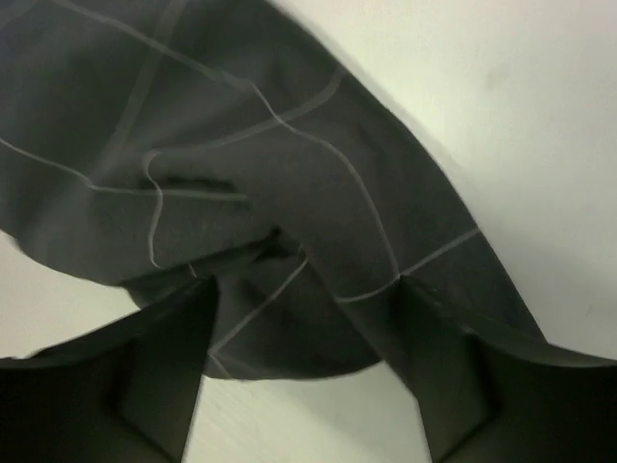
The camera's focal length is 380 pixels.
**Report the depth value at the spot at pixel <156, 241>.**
Estimated at 0.204 metres.

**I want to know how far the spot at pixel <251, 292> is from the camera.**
It's roughly 0.196 metres from the lens.

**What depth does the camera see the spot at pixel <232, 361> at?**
Roughly 0.199 metres.

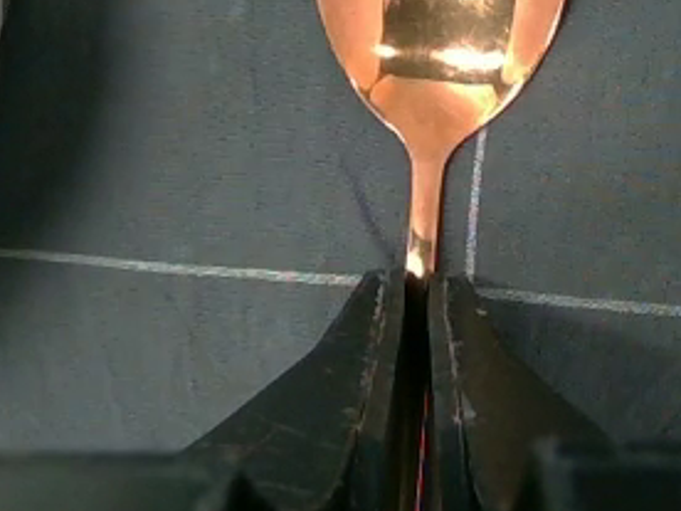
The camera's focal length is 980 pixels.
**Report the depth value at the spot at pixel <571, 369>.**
Estimated at 0.140 metres.

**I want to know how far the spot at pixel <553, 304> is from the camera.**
It's roughly 0.141 metres from the lens.

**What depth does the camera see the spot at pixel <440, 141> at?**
Roughly 0.146 metres.

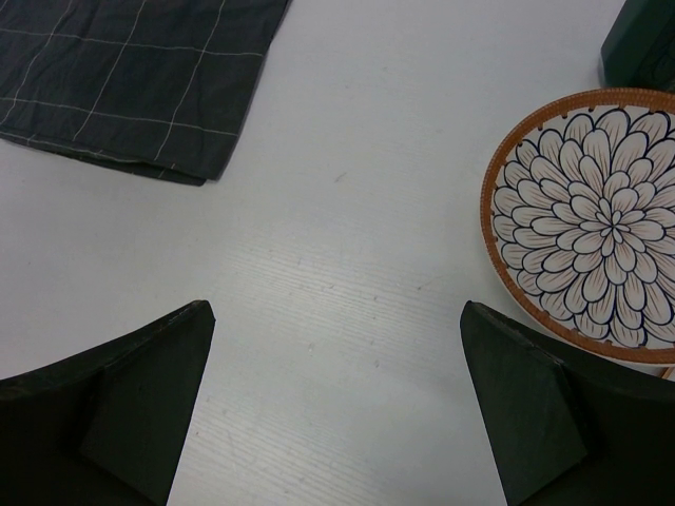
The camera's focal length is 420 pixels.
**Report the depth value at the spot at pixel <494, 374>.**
Estimated at 0.116 metres.

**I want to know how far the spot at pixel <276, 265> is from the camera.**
It's roughly 0.353 metres from the lens.

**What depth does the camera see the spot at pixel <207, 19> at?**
Roughly 0.437 metres.

